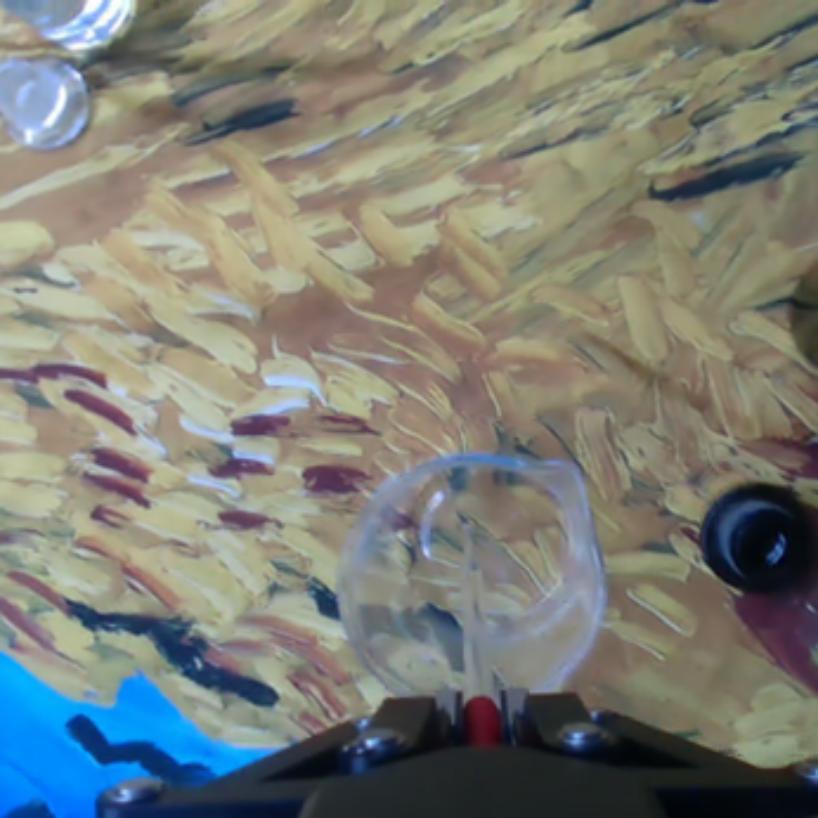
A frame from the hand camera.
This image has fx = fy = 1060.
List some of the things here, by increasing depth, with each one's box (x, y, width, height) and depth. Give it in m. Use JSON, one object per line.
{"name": "black bottle cap", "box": [700, 485, 116, 106], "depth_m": 0.421}
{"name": "clear plastic cup", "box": [338, 454, 267, 241], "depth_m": 0.445}

